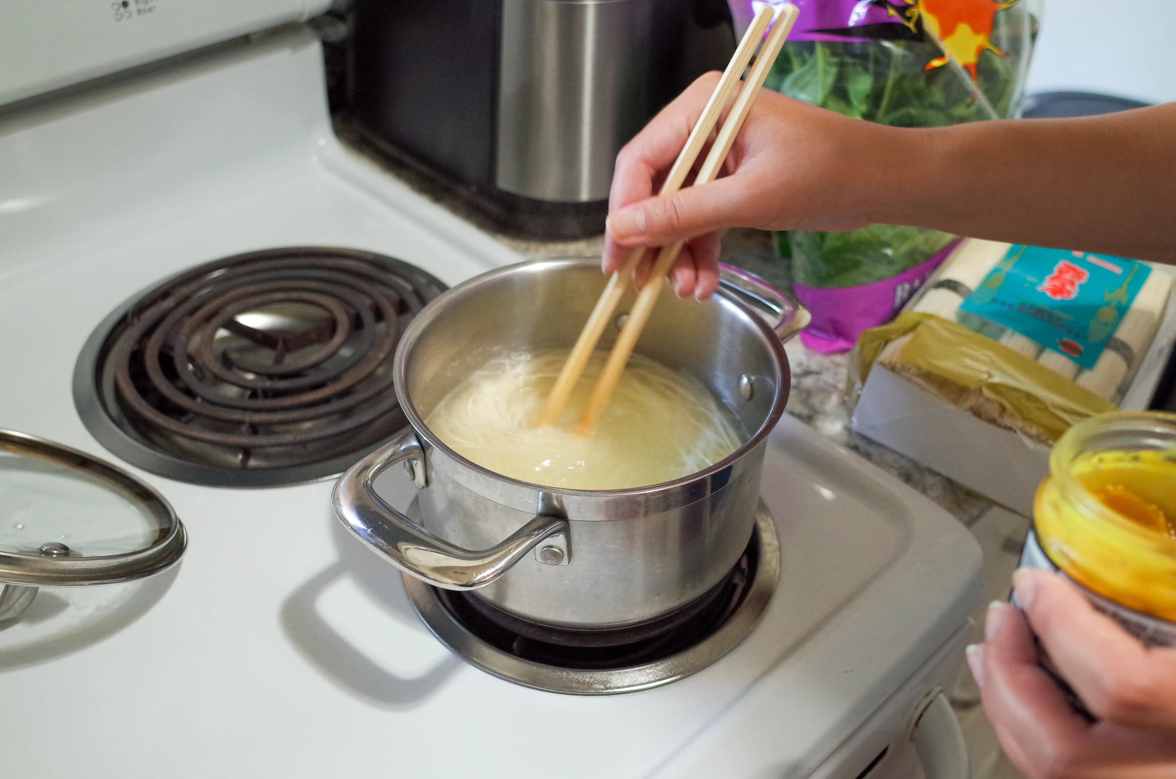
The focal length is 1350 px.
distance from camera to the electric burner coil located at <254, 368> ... 848 mm
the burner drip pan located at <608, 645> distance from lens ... 704 mm
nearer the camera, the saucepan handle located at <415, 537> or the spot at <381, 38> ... the saucepan handle located at <415, 537>
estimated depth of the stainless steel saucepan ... 618 mm
